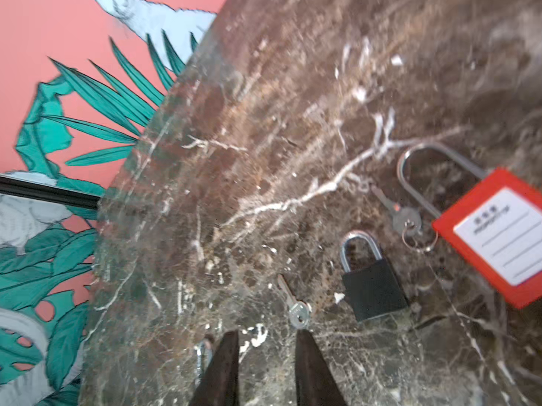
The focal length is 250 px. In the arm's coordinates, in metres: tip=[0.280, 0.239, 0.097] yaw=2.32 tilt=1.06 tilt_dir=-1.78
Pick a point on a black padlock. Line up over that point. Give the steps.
Black padlock: pixel (375, 295)
Where the gripper would land: (362, 322)
Error right in the picture ≈ 0.010 m
Error up in the picture ≈ 0.015 m
Picture right, in the arm's axes = (cos(yaw), sin(yaw)) = (cos(2.32), sin(2.32)) = (-0.681, 0.732)
Picture up, in the arm's axes = (-sin(yaw), cos(yaw)) = (-0.732, -0.681)
Move = error right × picture right + error up × picture up = 0.010 × (-0.681, 0.732) + 0.015 × (-0.732, -0.681) = (-0.018, -0.003) m
Goal = tip + move = (0.280, 0.239) + (-0.018, -0.003) = (0.262, 0.236) m
Distance to move = √((-0.018)² + (-0.003)²) = 0.018 m
Lined up to begin with (within 0.02 m)? 0.018 < 0.02, so yes
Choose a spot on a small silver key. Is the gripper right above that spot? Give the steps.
Small silver key: pixel (298, 313)
Where the gripper would land: (362, 322)
Error right in the picture ≈ -0.055 m
Error up in the picture ≈ 0.002 m
Picture right, in the arm's axes = (cos(yaw), sin(yaw)) = (cos(2.32), sin(2.32)) = (-0.681, 0.732)
Picture up, in the arm's axes = (-sin(yaw), cos(yaw)) = (-0.732, -0.681)
Move = error right × picture right + error up × picture up = -0.055 × (-0.681, 0.732) + 0.002 × (-0.732, -0.681) = (0.036, -0.042) m
Goal = tip + move = (0.280, 0.239) + (0.036, -0.042) = (0.316, 0.197) m
Distance to move = √(0.036² + (-0.042)²) = 0.055 m
Lined up (within 0.02 m)? 0.055 ≥ 0.02, so no
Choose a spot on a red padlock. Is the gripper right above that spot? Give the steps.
Red padlock: pixel (524, 240)
Where the gripper would land: (362, 322)
Error right in the picture ≈ 0.079 m
Error up in the picture ≈ 0.036 m
Picture right, in the arm's axes = (cos(yaw), sin(yaw)) = (cos(2.32), sin(2.32)) = (-0.681, 0.732)
Picture up, in the arm's axes = (-sin(yaw), cos(yaw)) = (-0.732, -0.681)
Move = error right × picture right + error up × picture up = 0.079 × (-0.681, 0.732) + 0.036 × (-0.732, -0.681) = (-0.080, 0.033) m
Goal = tip + move = (0.280, 0.239) + (-0.080, 0.033) = (0.200, 0.272) m
Distance to move = √((-0.080)² + 0.033²) = 0.087 m
Lined up (within 0.02 m)? 0.087 ≥ 0.02, so no
